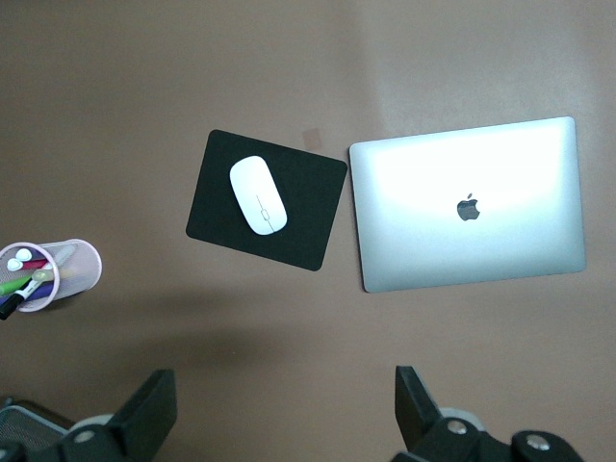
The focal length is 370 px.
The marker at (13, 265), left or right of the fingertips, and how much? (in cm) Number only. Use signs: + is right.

-34.8

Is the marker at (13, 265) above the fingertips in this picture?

yes

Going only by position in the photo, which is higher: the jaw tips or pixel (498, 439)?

the jaw tips

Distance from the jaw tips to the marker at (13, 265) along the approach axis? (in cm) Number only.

28.2

